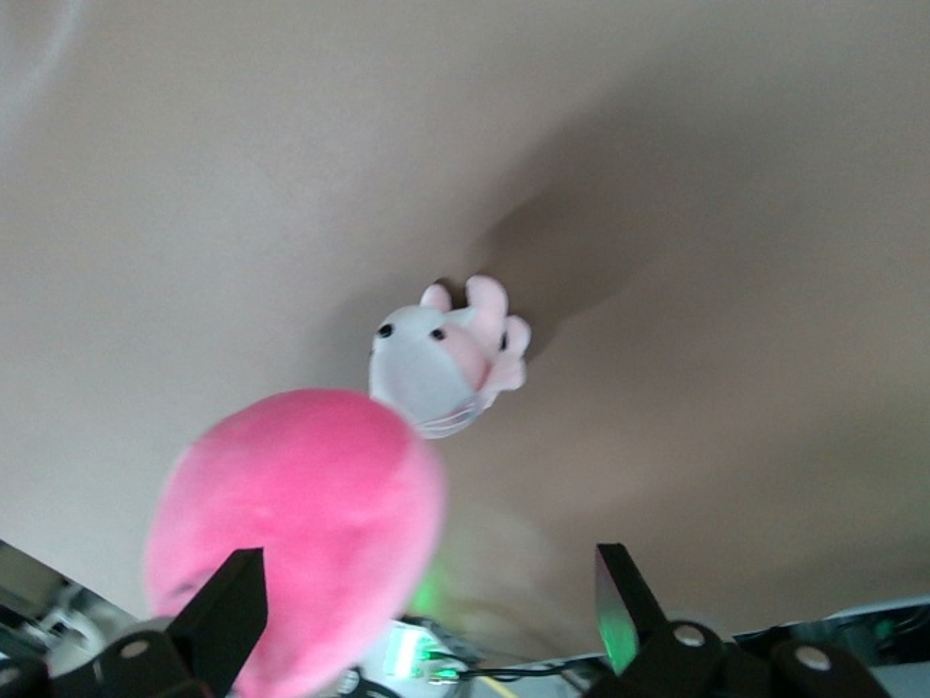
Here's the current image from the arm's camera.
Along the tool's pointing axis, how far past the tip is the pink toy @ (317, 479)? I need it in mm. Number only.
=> 79
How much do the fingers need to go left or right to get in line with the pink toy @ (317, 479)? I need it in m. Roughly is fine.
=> 0.05 to the left
